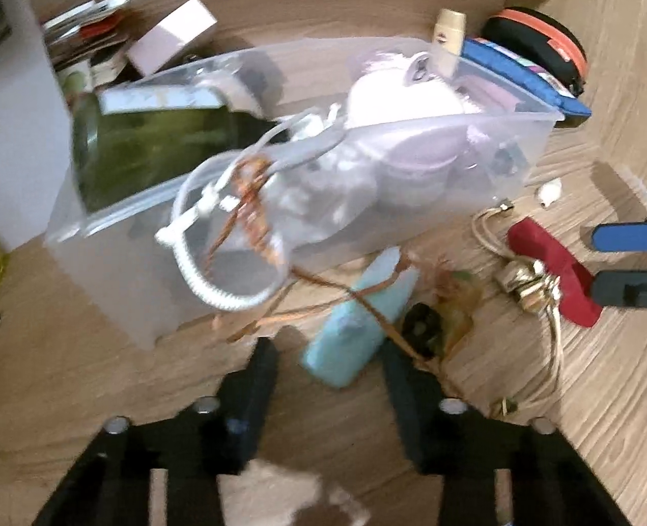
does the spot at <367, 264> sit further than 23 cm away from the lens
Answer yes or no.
no
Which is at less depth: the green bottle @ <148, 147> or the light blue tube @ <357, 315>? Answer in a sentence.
Looking at the green bottle @ <148, 147> and the light blue tube @ <357, 315>, what sits nearer the lens is the green bottle.
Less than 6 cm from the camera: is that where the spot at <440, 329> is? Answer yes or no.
no
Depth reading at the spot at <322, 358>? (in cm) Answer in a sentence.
The spot at <322, 358> appears at a camera distance of 11.8 cm.
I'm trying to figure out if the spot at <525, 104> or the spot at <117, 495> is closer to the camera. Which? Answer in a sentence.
Depth-wise, of the spot at <525, 104> and the spot at <117, 495>, the nearer is the spot at <117, 495>.
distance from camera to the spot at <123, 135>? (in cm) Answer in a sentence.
The camera sees the spot at <123, 135> at a depth of 7.0 cm.
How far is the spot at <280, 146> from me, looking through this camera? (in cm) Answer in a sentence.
From the lens, the spot at <280, 146> is about 8.3 cm away.
